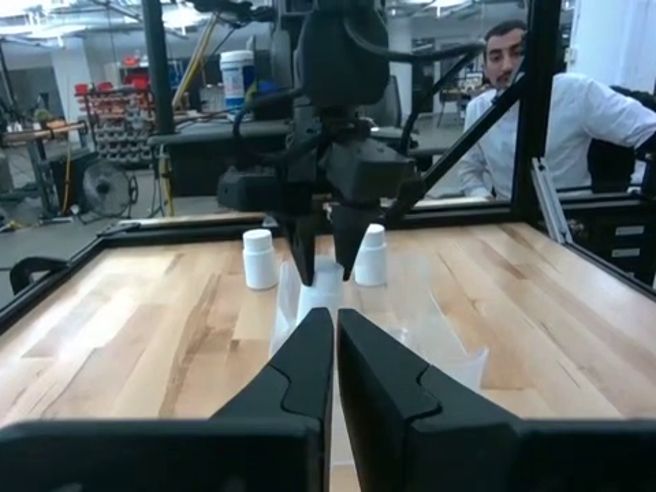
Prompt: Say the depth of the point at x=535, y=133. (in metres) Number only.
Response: 0.738

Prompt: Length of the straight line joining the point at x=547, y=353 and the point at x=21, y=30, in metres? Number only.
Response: 4.643

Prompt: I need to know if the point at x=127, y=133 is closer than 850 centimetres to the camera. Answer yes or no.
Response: Yes

